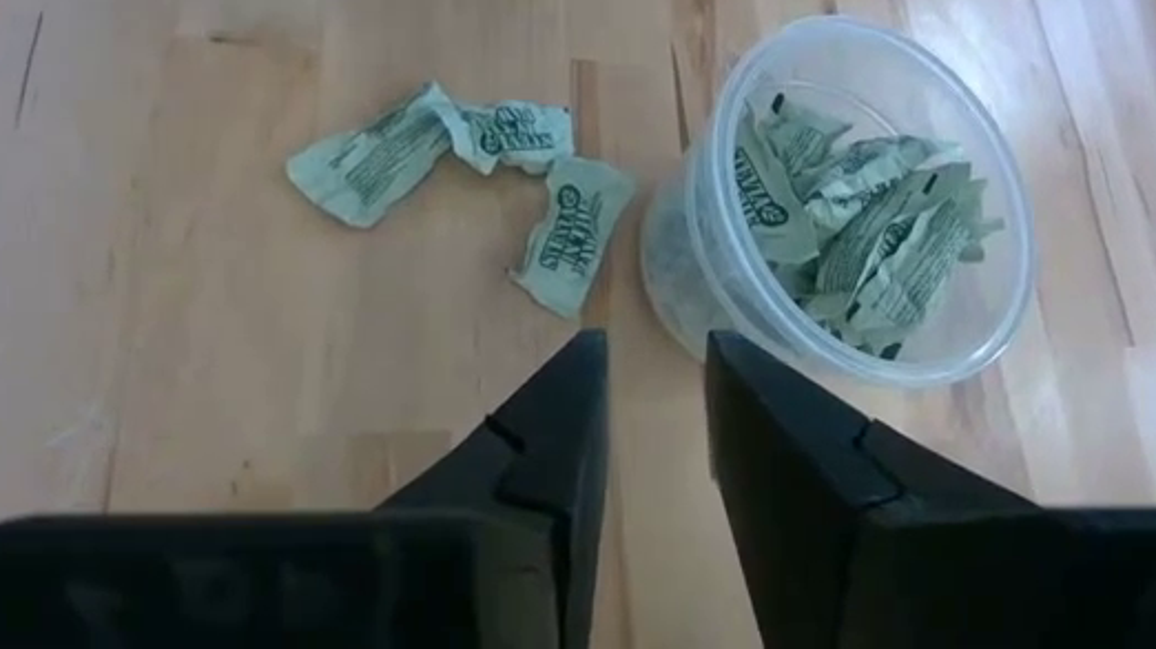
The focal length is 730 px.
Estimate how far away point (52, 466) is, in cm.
18.1
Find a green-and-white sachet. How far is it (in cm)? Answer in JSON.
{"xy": [592, 191], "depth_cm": 24.9}
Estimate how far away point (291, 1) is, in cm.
23.9
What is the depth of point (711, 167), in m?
0.18
